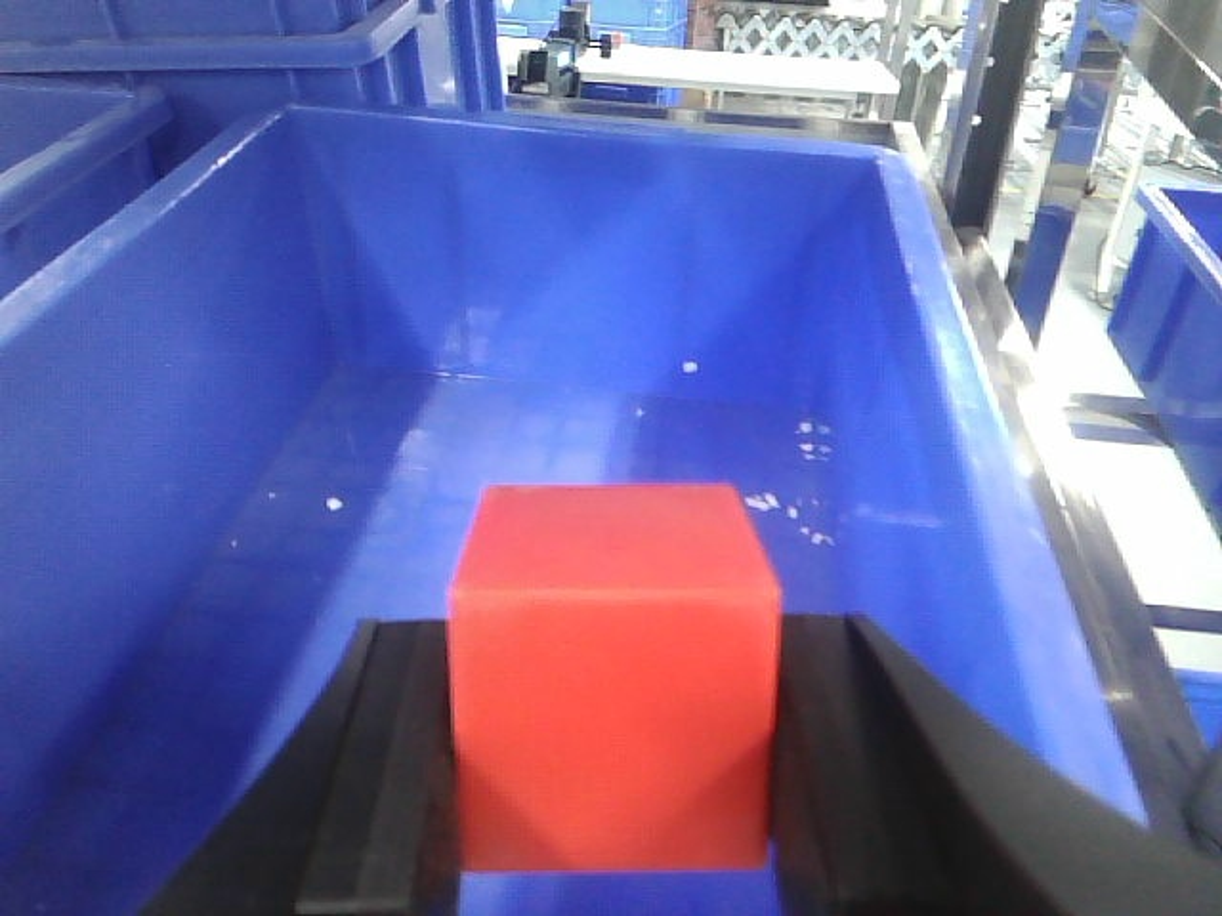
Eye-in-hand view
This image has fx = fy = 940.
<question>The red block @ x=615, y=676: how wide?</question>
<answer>It's about 34 mm across.</answer>
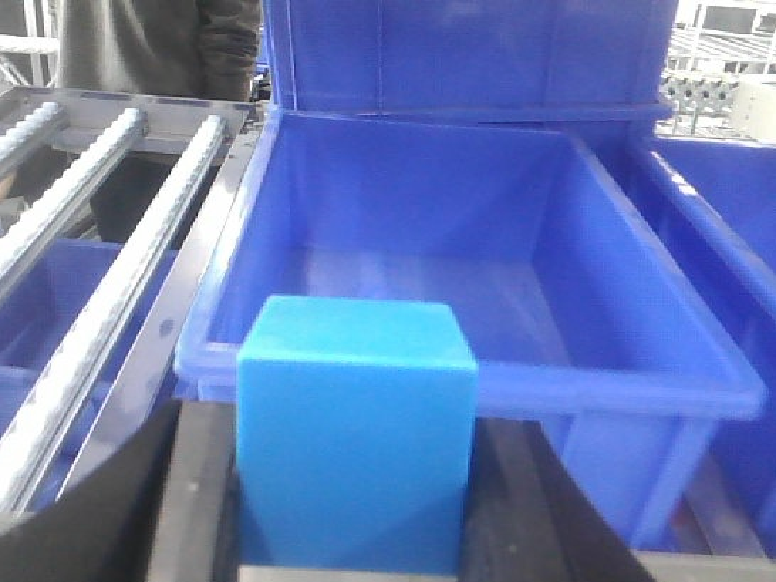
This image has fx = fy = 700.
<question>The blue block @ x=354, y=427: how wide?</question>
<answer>It's about 33 mm across.</answer>
